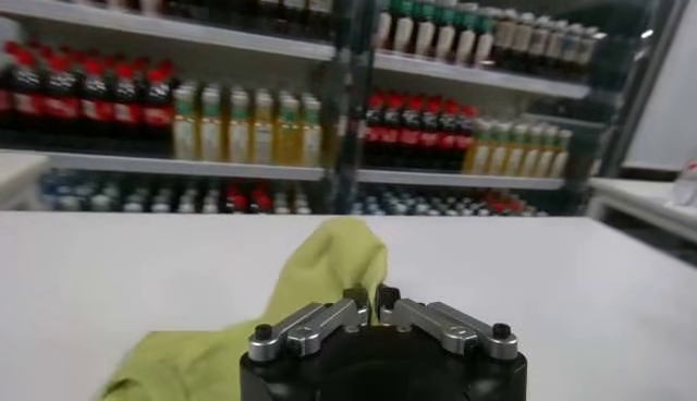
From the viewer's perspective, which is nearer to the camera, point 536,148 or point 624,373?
point 624,373

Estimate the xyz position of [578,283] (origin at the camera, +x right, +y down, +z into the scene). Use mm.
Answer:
(353, 124, 552)

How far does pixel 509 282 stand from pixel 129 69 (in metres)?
1.01

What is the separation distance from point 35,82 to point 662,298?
1354 mm

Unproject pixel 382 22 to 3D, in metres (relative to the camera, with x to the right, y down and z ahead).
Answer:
(0.091, -0.537, 1.054)

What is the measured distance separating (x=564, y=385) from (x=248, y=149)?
0.94 meters

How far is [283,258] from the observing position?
0.49 metres

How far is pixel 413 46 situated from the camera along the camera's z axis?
1.13 metres

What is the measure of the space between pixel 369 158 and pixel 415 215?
0.28m

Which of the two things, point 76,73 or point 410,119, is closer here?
point 76,73

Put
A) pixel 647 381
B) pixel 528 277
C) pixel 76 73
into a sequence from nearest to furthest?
pixel 647 381, pixel 528 277, pixel 76 73

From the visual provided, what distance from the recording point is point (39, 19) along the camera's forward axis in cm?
104.4

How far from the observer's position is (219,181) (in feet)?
4.07

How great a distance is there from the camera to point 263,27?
98.5 centimetres

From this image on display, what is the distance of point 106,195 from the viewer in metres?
1.03

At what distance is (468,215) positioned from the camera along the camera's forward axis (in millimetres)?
1359

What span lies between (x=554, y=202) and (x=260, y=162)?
3.894ft

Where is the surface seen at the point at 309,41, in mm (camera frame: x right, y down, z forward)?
(-120, -461, 1015)

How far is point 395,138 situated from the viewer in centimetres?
118.8

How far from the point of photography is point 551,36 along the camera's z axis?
1.23 m

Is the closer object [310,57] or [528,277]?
[528,277]

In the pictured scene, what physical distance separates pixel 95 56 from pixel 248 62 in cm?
44.0

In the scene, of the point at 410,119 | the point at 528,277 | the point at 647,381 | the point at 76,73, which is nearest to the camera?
the point at 647,381
